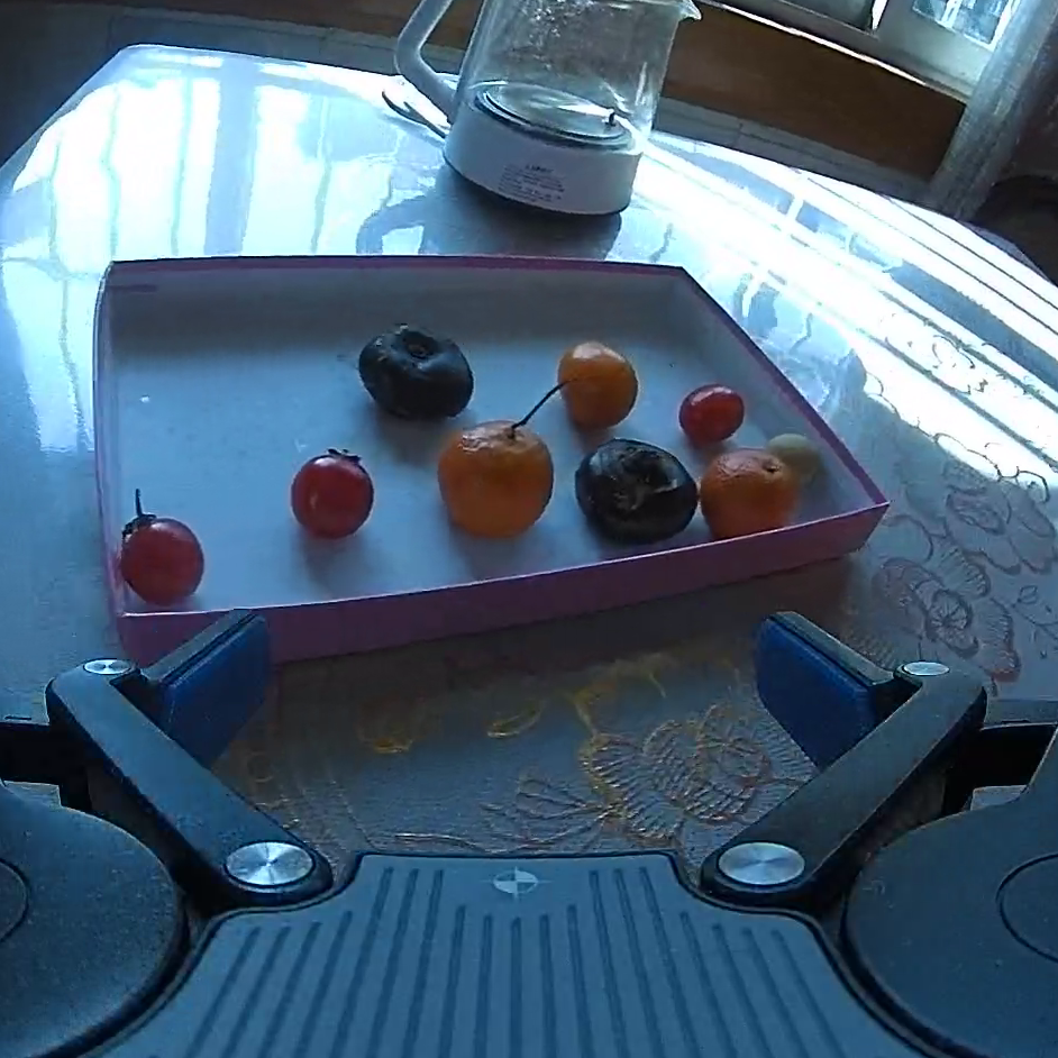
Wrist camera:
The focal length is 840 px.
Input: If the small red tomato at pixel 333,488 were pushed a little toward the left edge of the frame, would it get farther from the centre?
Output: yes
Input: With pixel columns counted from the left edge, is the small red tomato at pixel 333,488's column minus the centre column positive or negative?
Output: negative
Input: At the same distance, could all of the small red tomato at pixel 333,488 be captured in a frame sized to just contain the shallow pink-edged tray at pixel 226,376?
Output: yes
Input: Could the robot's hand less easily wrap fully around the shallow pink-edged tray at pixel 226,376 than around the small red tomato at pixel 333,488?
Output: yes
